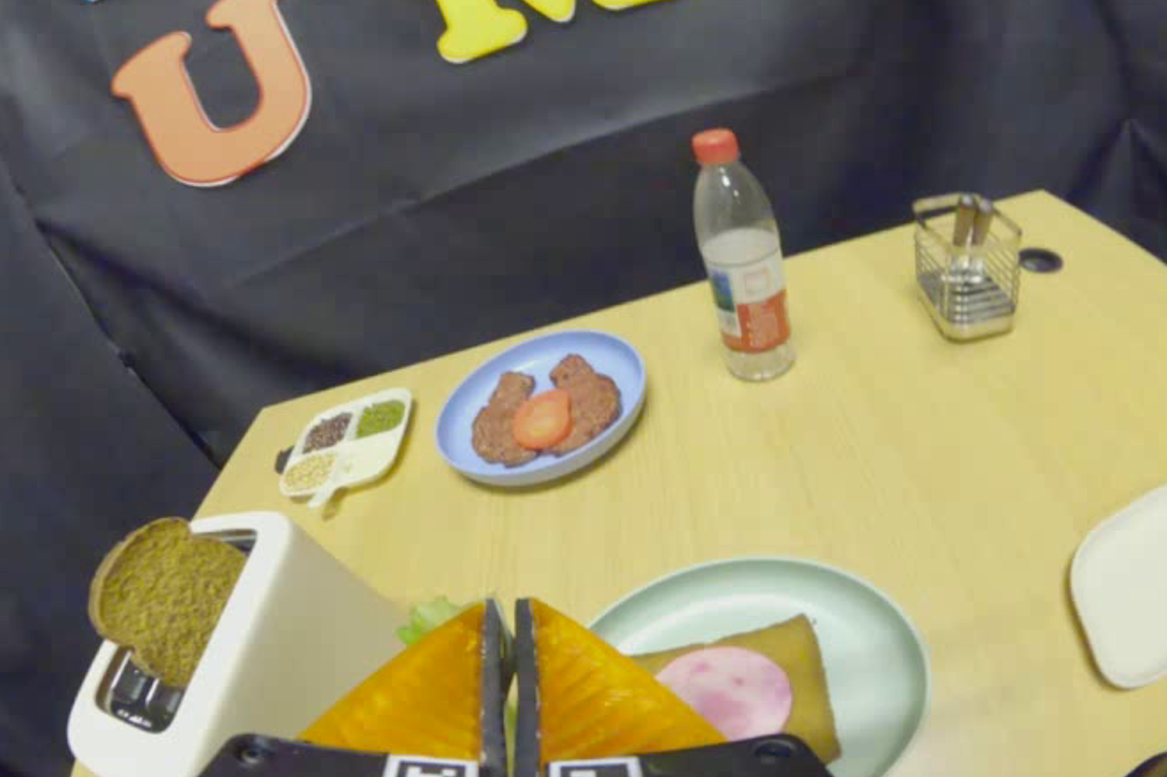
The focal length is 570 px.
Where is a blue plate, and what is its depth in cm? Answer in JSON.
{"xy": [603, 348], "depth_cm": 57.7}
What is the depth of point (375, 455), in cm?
56.9
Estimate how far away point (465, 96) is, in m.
0.676
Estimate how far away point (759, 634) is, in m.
0.251
